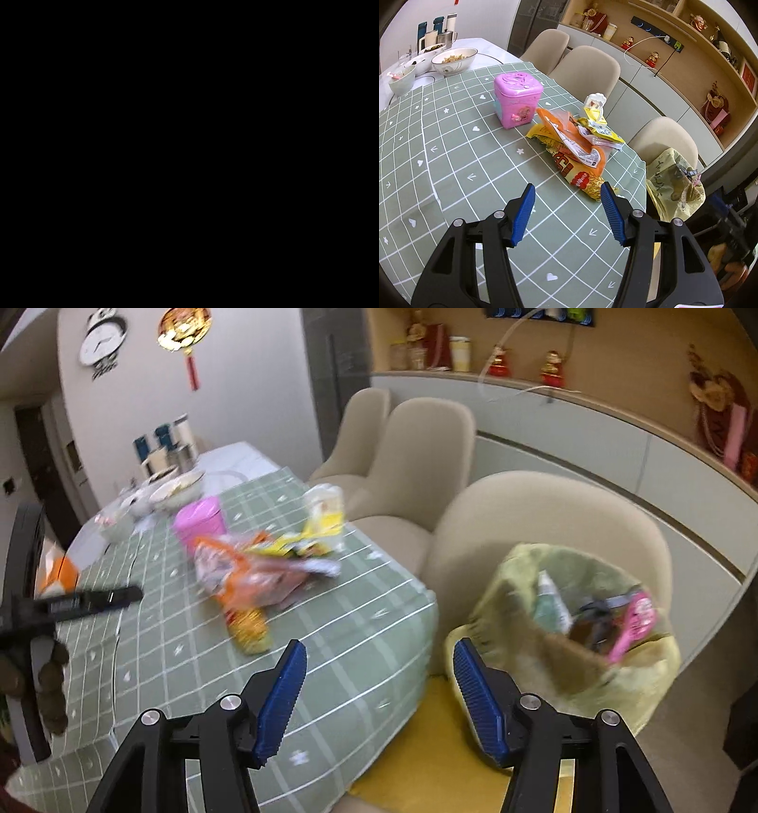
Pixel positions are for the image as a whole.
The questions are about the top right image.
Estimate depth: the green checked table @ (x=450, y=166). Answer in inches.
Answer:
7.3 inches
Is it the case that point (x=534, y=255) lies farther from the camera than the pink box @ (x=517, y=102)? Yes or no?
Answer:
no
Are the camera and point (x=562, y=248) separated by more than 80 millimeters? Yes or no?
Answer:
yes
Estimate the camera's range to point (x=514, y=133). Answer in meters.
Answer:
0.275 meters
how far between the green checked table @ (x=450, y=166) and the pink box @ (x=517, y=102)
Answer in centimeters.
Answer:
16.1 centimeters
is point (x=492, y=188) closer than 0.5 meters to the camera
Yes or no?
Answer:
yes
